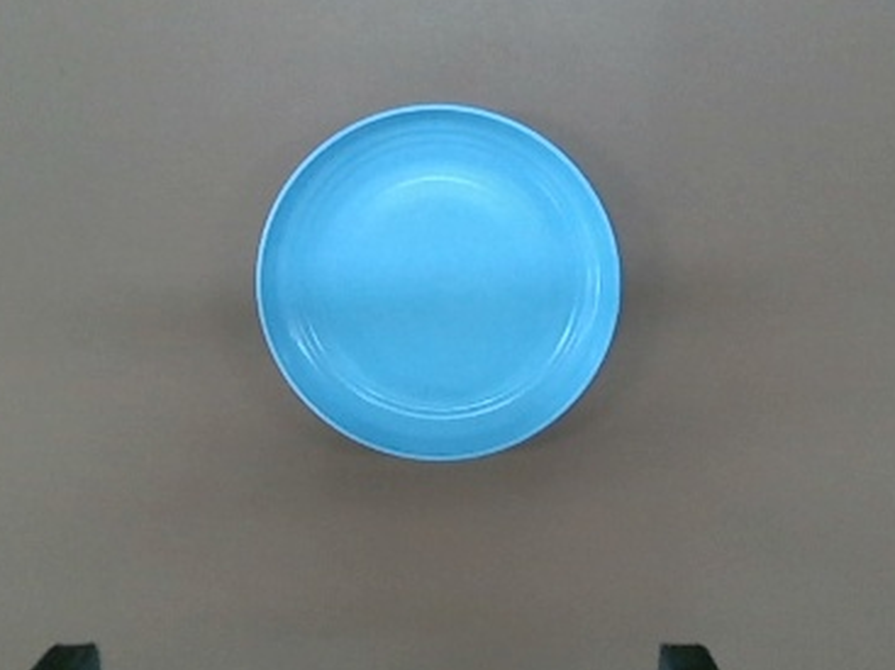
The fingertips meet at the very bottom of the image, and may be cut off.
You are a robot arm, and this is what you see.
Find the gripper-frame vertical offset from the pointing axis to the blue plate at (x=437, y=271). up by 50 millimetres
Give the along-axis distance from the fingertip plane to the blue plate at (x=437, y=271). 368 millimetres
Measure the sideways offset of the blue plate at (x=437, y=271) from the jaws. right by 7 millimetres
